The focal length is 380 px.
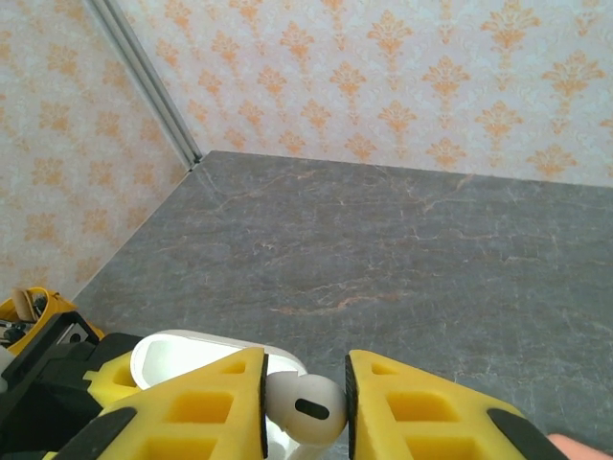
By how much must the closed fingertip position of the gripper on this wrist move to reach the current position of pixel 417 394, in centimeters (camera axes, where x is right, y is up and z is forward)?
(1.9, 0.4, -2.4)

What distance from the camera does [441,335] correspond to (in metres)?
0.43

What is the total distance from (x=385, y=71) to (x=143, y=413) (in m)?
0.55

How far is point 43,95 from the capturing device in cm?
61.0

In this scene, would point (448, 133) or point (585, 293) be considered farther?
point (448, 133)

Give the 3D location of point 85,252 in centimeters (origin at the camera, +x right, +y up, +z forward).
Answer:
(-43.2, -4.9, 71.4)

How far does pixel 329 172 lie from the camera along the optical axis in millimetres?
683

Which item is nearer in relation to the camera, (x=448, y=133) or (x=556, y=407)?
(x=556, y=407)

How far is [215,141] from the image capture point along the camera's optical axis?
2.714 feet

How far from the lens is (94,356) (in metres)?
0.14

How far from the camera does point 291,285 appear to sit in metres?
0.53

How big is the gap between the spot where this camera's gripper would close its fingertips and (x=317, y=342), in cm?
38.3

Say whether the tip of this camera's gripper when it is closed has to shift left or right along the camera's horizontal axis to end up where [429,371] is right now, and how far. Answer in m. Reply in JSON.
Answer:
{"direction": "right", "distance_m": 0.129}

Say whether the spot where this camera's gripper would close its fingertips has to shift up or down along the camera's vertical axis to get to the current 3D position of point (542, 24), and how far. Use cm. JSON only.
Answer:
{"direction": "up", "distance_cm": 25.8}

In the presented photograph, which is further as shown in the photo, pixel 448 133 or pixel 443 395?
pixel 448 133

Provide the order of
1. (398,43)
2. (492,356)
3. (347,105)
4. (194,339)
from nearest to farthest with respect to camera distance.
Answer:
(194,339) → (492,356) → (398,43) → (347,105)

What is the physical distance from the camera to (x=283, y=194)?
0.68 metres

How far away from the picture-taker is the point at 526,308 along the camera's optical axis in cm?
42.2

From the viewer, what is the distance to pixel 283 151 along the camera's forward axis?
75.2 cm

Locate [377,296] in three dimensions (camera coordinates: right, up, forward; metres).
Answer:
(0.087, -0.090, 0.482)

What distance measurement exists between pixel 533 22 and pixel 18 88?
723 millimetres

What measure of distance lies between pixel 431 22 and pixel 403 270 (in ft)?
1.03

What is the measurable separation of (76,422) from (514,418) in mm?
156

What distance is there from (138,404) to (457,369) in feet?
1.31

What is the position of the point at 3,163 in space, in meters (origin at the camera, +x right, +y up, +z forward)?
(-0.479, 0.099, 0.578)

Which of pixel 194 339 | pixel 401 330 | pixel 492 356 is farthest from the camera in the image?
pixel 401 330

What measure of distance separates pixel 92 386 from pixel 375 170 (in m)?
0.58
